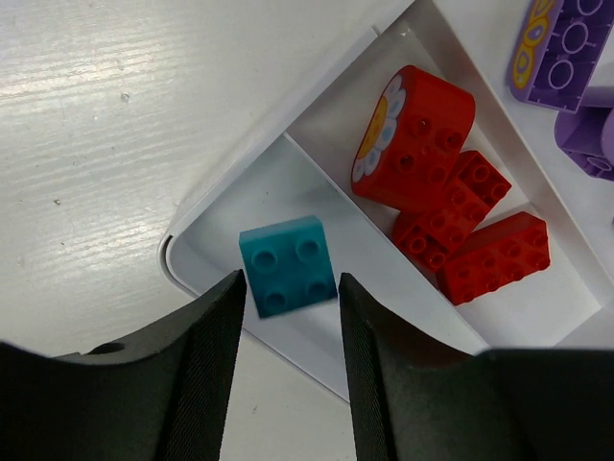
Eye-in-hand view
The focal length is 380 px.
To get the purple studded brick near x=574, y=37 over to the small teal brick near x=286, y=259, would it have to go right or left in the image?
left

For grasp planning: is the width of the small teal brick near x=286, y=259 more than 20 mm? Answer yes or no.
Yes.

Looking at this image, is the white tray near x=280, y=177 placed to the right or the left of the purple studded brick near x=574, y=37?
left

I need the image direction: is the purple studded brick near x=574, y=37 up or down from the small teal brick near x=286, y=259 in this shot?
up

